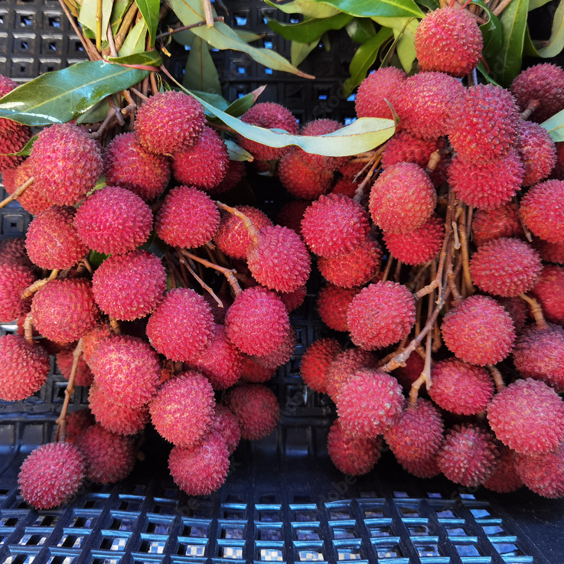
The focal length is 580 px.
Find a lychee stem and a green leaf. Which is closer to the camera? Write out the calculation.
Lychee stem: pixel (68, 395), depth ≈ 27.7 cm
Green leaf: pixel (60, 95), depth ≈ 24.3 cm
Comparison: 24.3 < 27.7
Closer to the camera: green leaf
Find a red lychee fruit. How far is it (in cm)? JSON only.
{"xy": [528, 417], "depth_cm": 23.3}
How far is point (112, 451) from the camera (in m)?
0.27
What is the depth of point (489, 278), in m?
0.25
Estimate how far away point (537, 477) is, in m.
0.24
